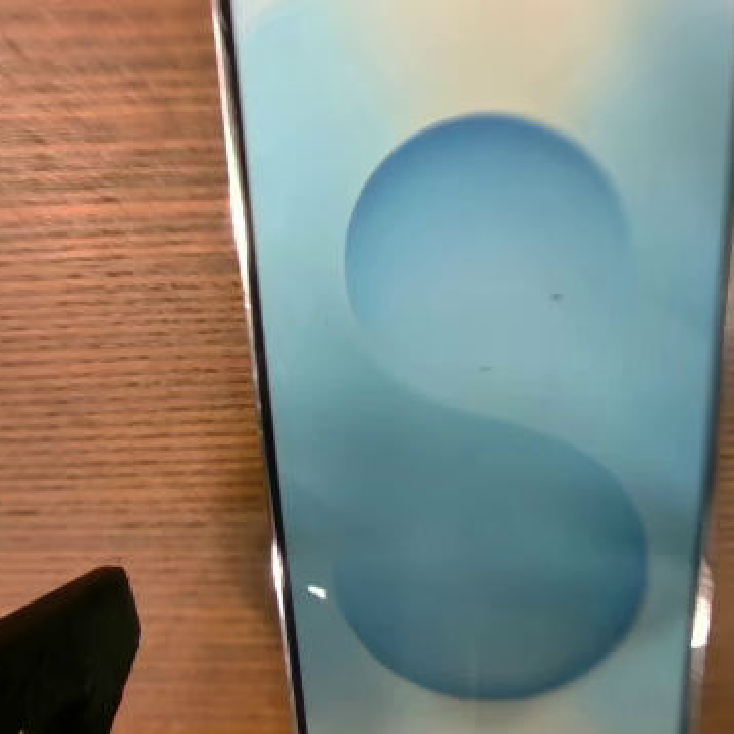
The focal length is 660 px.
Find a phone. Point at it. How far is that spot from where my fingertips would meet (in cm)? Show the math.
Where the fingertips would meet: pixel (453, 603), depth ~ 9.5 cm
Phone: pixel (488, 143), depth ~ 9.1 cm
Forward = object depth - fingertip depth = 9.1 - 9.5 = -0.4 cm
Right of the fingertips ~ 0.5 cm
Down from the fingertips ~ -6.5 cm
Straight-line distance = sqrt(forward**2 + right**2 + down**2) = sqrt((-0.4)**2 + 0.5**2 + (-6.5)**2) = 6.5 cm
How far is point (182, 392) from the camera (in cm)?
10.8
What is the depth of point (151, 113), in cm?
9.6
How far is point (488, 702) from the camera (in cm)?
11.5
